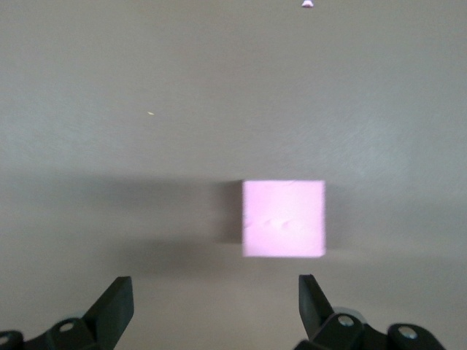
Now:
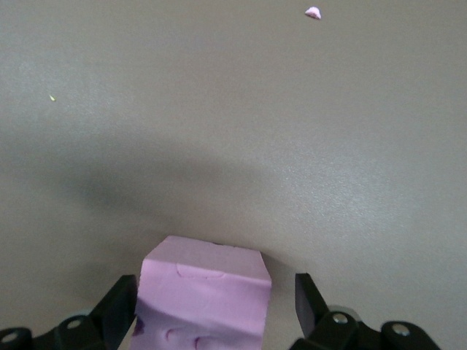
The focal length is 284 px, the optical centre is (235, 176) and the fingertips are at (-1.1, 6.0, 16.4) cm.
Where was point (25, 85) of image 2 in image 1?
[131, 110]
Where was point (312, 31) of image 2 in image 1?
[310, 16]
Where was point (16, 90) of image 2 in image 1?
[127, 115]
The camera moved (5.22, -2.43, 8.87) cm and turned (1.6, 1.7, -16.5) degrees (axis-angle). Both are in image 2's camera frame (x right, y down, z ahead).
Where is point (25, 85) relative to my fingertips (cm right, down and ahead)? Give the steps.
Same point in image 1: (131, 110)
Lens distortion: small
With the camera's turn undone = (131, 110) rotated by (-1.6, -1.7, 16.5) degrees = (144, 90)
Parallax in x = 144 - 25 = 119 px
Pixels from centre = 144 - 235 = -91 px
Depth = (focal length * move right - pixels from centre * move ahead) / parallax = (284 * 5.22 - (-91) * 8.87) / 119 = (1482.48 - (-807.17)) / 119 = 2289.65 / 119 = 19.2 cm
Right of the camera ~ -14.4 cm
Down from the camera ~ -6.2 cm
Offset = (right, down, depth) - fingertips = (-14.4, -6.2, 19.2) - (-1.1, 6.0, 16.4) = (-13.3, -12.2, 2.8) cm
Would the fingertips close on that exact spot? no
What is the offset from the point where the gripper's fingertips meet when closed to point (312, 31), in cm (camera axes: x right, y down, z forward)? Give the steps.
Same point in image 1: (310, 16)
Lens distortion: small
With the camera's turn undone = (310, 16) rotated by (-1.6, -1.7, 16.5) degrees = (340, 53)
Parallax in x = 340 - 312 = 28 px
Pixels from centre = 340 - 235 = 105 px
Depth = (focal length * move right - pixels from centre * move ahead) / parallax = (284 * 5.22 - 105 * 8.87) / 28 = (1482.48 - 931.35) / 28 = 551.13 / 28 = 19.7 cm
Right of the camera = (x - centre x) * depth / focal length = (312 - 235) * 19.7 / 284 = 5.3 cm
Down from the camera = (y - centre y) * depth / focal length = (31 - 176) * 19.7 / 284 = -10.1 cm
Offset = (right, down, depth) - fingertips = (5.3, -10.1, 19.7) - (-1.1, 6.0, 16.4) = (6.4, -16.1, 3.3) cm
Would the fingertips close on that exact spot? no
